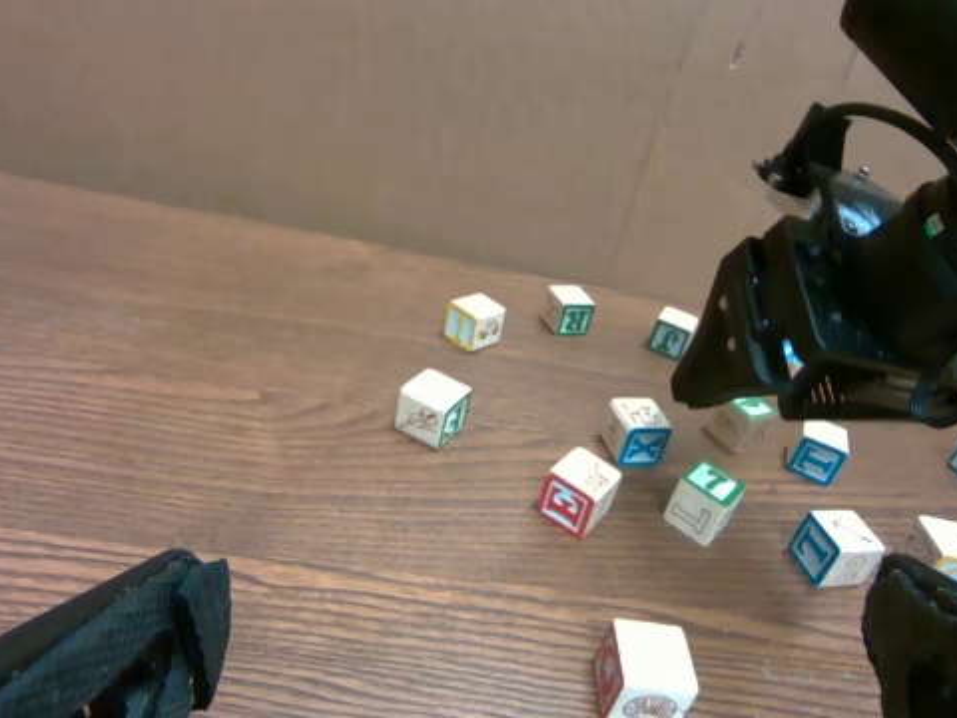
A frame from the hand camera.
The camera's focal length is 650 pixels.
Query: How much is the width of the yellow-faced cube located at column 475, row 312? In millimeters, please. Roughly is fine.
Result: ~40 millimeters
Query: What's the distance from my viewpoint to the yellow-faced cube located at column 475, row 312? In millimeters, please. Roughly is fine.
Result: ~461 millimeters
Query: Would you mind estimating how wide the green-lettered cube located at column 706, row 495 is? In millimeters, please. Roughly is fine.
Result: ~32 millimeters
